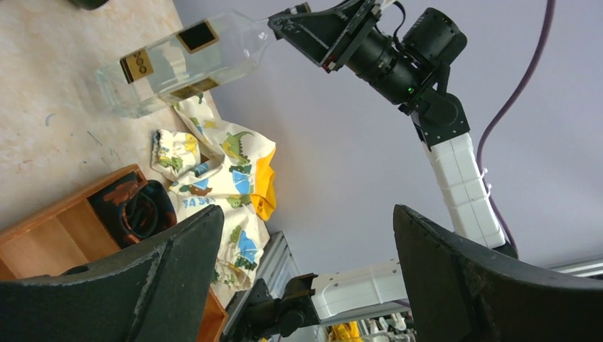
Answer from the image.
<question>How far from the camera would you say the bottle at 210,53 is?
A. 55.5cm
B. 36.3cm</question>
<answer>B. 36.3cm</answer>
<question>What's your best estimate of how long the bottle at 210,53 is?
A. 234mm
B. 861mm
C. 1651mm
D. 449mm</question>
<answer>A. 234mm</answer>
